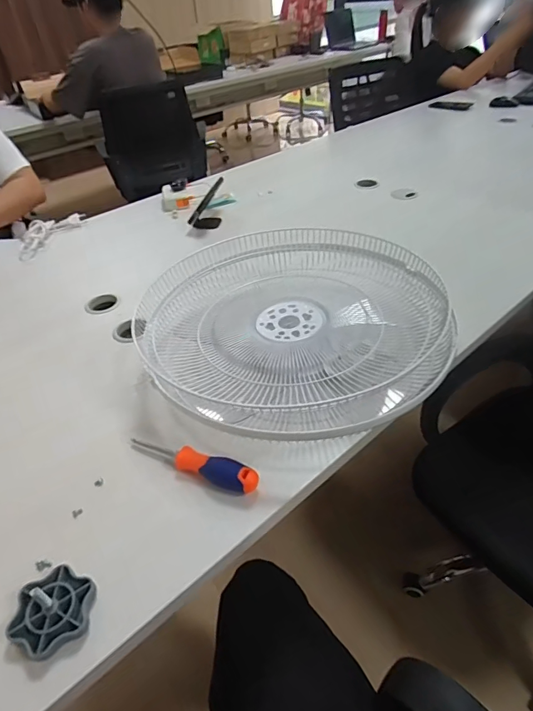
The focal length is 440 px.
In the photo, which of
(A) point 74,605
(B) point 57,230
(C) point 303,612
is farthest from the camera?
(B) point 57,230

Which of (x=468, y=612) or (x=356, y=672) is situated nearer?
(x=356, y=672)

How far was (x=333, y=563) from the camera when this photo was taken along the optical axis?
1214 millimetres

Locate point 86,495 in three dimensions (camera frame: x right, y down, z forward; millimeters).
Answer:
(-218, 170, 529)

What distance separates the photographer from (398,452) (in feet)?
4.057

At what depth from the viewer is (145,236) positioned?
3.702 feet

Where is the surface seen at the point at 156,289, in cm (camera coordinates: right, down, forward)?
(-17.9, -10.8, 71.1)

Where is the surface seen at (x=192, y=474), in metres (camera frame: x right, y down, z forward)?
(-0.091, 0.146, 0.535)

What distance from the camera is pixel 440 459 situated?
3.128 ft

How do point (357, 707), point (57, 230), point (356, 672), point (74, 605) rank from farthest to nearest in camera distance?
point (57, 230) > point (356, 672) > point (357, 707) > point (74, 605)

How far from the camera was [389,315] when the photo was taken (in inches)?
30.31

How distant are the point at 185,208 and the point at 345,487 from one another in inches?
36.14

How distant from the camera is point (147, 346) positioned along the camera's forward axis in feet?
2.084

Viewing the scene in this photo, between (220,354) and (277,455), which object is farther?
(220,354)

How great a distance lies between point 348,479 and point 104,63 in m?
2.245

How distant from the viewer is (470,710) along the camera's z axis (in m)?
0.418

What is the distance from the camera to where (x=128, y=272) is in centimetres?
101.2

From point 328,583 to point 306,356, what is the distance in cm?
83.8

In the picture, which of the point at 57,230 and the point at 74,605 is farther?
the point at 57,230

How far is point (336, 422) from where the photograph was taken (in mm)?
578

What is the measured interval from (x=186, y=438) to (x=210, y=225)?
2.274 ft

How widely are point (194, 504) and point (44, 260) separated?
0.834 m

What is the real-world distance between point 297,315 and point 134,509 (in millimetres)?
360
